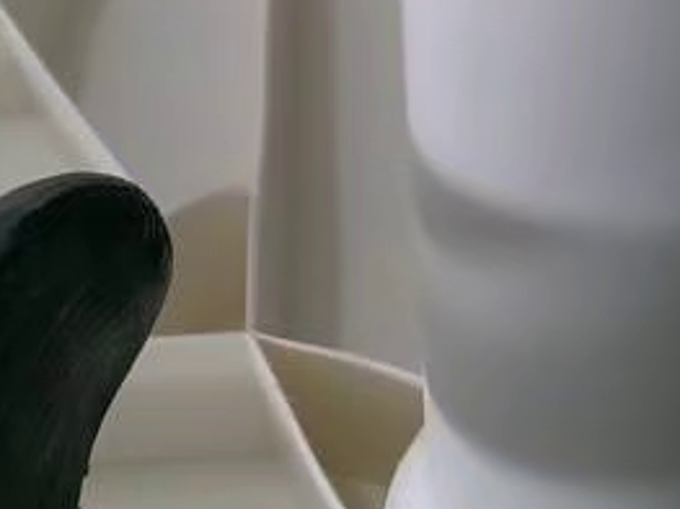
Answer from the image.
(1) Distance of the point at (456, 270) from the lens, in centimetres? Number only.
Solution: 8.0
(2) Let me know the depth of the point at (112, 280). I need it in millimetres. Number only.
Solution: 88
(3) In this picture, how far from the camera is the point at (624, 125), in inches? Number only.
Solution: 2.6
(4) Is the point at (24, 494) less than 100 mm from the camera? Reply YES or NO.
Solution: YES
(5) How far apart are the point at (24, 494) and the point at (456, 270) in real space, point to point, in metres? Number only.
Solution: 0.034
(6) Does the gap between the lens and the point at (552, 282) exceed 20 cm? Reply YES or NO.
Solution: NO
